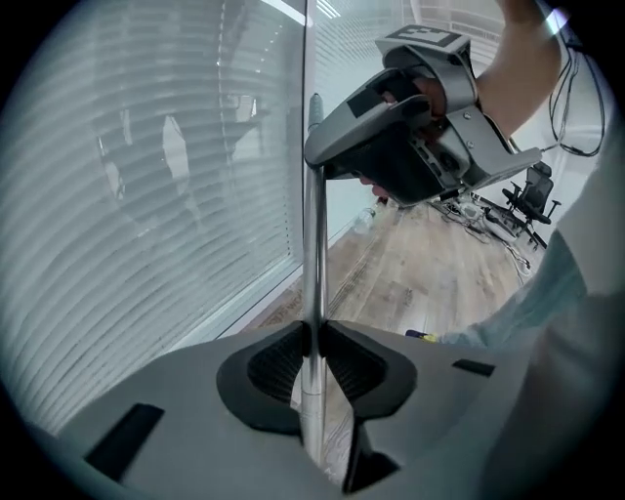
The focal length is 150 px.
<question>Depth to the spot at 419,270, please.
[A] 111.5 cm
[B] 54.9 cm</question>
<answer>[B]</answer>
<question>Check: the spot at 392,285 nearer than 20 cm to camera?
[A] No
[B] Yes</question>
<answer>[A]</answer>
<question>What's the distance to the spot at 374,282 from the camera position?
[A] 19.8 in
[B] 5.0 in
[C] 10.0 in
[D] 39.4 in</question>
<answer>[A]</answer>
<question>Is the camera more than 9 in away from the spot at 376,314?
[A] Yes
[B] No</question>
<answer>[A]</answer>
